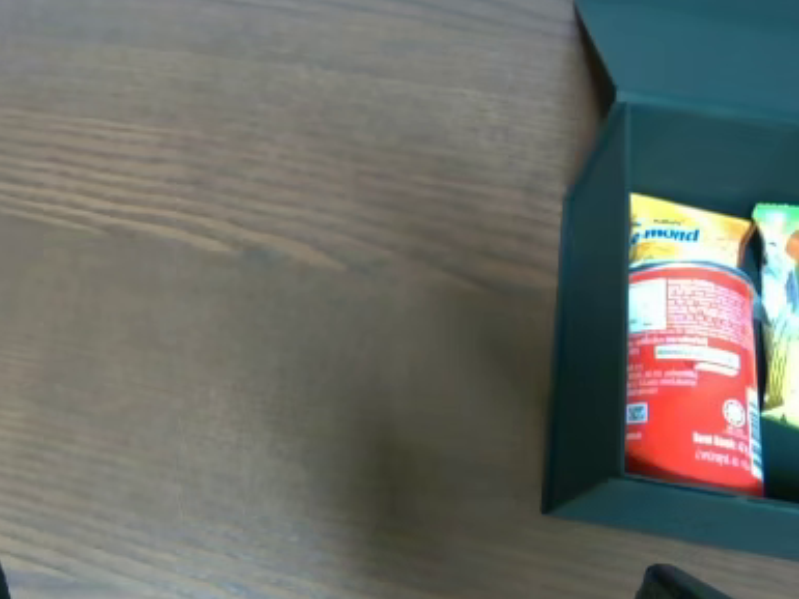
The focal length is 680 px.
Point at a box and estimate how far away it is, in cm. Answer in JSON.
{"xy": [777, 108], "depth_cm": 30.7}
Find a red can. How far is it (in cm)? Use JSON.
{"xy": [694, 413], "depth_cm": 25.9}
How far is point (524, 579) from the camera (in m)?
0.303
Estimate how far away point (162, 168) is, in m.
0.395
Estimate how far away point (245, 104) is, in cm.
41.4
